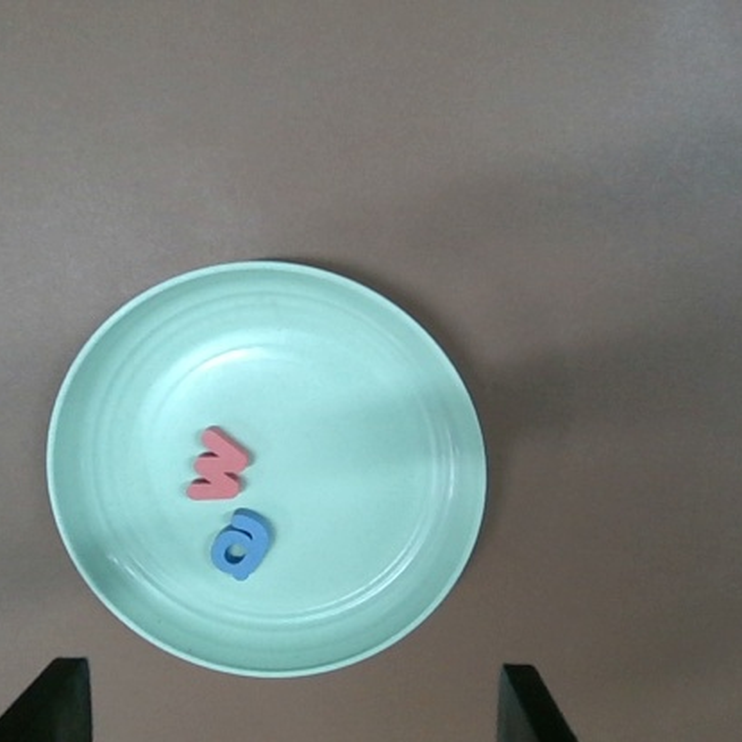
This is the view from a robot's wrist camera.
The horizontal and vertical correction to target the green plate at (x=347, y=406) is 0.5 inches right and 2.4 inches up.
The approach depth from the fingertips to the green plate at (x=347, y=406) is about 6.5 inches.
